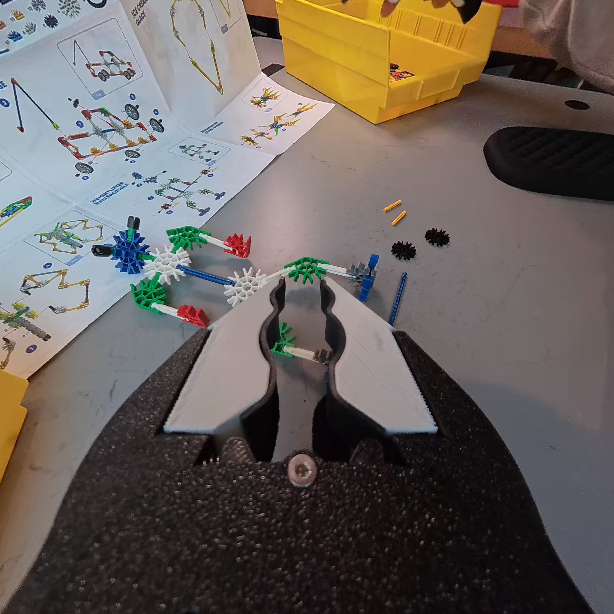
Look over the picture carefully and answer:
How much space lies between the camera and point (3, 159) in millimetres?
269

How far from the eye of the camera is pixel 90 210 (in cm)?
28.0

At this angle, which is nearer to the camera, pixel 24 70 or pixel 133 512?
pixel 133 512

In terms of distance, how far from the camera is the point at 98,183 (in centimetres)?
30.5

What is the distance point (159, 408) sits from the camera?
68 millimetres

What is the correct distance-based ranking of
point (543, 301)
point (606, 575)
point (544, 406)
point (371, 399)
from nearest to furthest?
point (371, 399) → point (606, 575) → point (544, 406) → point (543, 301)

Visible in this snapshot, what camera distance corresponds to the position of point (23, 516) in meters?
0.142

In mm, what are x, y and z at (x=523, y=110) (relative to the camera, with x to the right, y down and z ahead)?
(350, -317, 416)

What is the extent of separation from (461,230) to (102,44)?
42.5cm

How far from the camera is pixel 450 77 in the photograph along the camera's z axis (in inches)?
14.98

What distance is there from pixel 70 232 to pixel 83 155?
0.122 meters

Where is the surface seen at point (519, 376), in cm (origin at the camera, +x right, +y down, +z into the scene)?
(15.2, 5.0, 18.5)

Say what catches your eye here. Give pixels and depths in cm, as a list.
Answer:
- grey table (432, 332): 20.4 cm
- loose blue rod (397, 297): 21.8 cm
- printed instruction sheet (99, 133): 31.6 cm
- white rod (300, 353): 18.1 cm

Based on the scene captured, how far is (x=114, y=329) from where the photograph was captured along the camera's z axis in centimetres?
20.5

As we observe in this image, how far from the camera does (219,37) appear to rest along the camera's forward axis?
35.9 centimetres

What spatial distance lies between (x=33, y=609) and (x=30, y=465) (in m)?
0.178

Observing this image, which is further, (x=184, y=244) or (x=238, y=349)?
(x=184, y=244)

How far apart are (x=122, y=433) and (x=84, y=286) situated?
0.227 meters
